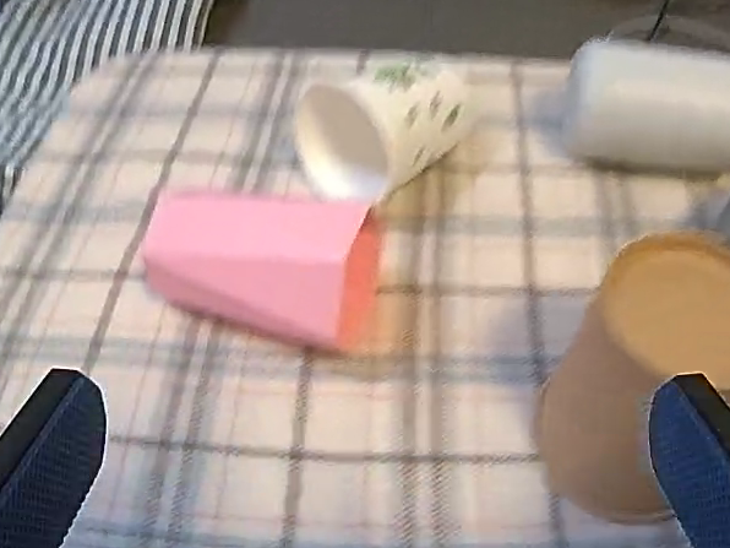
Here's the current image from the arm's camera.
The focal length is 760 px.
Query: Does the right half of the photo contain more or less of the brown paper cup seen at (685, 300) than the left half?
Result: More.
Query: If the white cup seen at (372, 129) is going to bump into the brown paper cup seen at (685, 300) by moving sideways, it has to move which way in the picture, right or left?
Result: Right.
